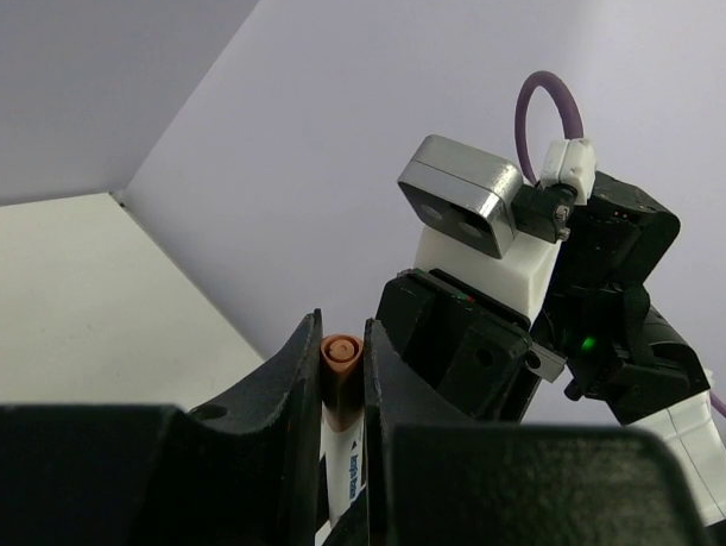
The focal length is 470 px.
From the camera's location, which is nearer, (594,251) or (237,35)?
(594,251)

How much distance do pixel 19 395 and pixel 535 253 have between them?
1.771ft

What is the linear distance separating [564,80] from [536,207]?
1.854ft

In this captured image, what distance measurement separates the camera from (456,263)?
20.2cm

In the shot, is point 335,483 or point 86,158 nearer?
point 335,483

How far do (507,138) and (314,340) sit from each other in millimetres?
622

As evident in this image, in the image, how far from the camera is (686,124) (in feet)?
1.988

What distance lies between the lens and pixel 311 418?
4.02 inches

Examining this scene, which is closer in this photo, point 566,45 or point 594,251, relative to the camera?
point 594,251

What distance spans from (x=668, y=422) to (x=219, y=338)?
629 millimetres

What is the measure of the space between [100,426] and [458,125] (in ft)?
2.284

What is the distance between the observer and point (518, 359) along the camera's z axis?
170 mm

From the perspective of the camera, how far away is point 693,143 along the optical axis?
61.0 cm

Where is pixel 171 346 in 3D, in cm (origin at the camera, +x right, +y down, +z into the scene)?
(-27.6, 10.7, 67.2)

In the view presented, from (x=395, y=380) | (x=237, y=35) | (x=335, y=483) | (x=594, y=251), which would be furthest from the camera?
(x=237, y=35)

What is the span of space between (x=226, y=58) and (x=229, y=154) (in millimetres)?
147

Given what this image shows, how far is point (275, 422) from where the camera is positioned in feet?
0.226

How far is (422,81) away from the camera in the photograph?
67.0 cm

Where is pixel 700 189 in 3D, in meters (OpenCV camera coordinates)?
(0.459, -0.113, 0.621)

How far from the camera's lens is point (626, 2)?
0.588m

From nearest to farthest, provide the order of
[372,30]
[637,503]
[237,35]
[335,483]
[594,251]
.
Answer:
[637,503] → [335,483] → [594,251] → [372,30] → [237,35]

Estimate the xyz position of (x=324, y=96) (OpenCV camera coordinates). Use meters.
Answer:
(-0.058, -0.269, 0.711)

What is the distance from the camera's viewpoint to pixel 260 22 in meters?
0.705
